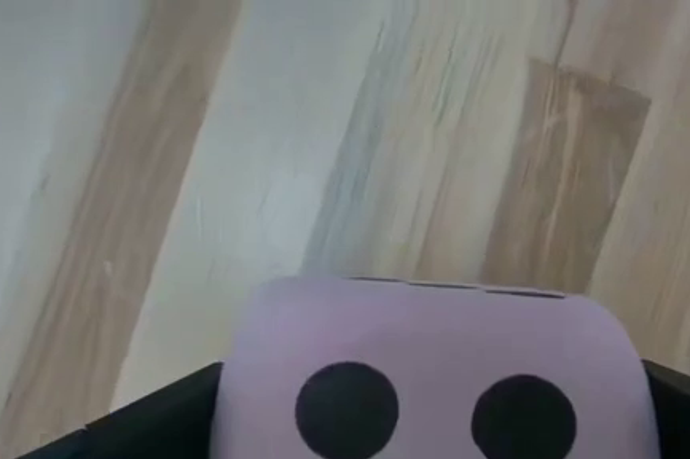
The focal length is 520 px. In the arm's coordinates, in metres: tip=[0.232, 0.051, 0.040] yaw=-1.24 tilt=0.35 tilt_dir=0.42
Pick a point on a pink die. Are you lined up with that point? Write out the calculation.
Pink die: at (435, 435)
Going straight down, the gripper lands at: (435, 381)
Error right in the picture ≈ -0.001 m
Error up in the picture ≈ -0.004 m
Picture right, in the arm's axes = (cos(yaw), sin(yaw)) = (cos(-1.24), sin(-1.24)) = (0.325, -0.946)
Picture up, in the arm's axes = (-sin(yaw), cos(yaw)) = (0.946, 0.325)
Move = error right * picture right + error up * picture up = -0.001 * (0.325, -0.946) + (-0.004) * (0.946, 0.325) = (-0.004, 0.000) m
Goal = tip + move = (0.232, 0.051) + (-0.004, 0.000) = (0.228, 0.051) m
Length of the move = sqrt((-0.004)^2 + 0.000^2) = 0.004 m
Lined up (within 0.02 m)? 0.004 < 0.02, so yes
